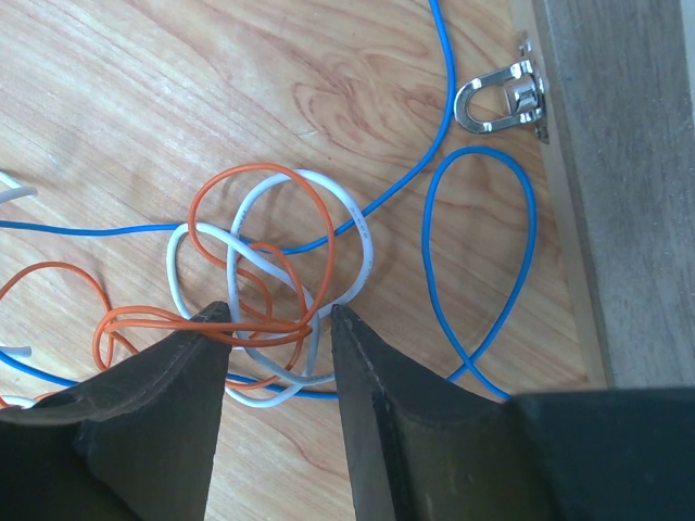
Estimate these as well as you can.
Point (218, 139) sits 5 inches from the camera.
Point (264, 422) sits 7 inches from the camera.
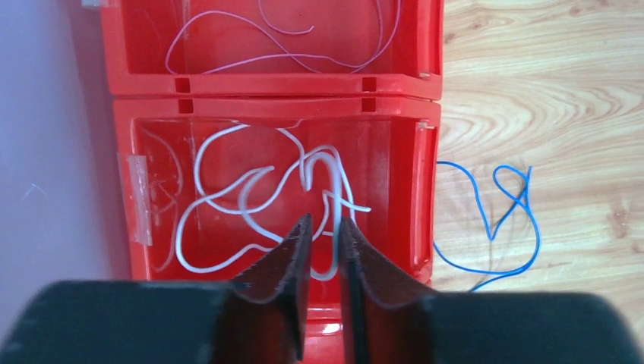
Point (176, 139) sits 8 inches from the camera.
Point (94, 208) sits 7 inches from the camera.
